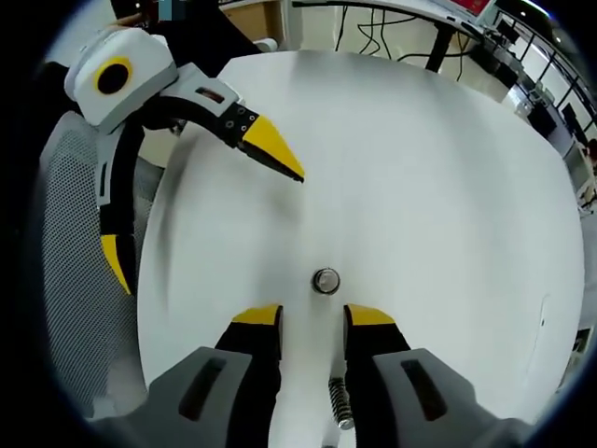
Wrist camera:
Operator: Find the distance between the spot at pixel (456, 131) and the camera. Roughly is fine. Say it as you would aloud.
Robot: twenty centimetres
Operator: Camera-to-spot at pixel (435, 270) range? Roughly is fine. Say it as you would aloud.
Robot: fifteen centimetres
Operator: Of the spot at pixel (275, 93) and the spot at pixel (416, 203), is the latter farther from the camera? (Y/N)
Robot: N
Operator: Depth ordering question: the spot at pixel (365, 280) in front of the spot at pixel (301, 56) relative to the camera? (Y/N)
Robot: Y
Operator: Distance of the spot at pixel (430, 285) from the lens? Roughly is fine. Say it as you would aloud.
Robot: fourteen centimetres
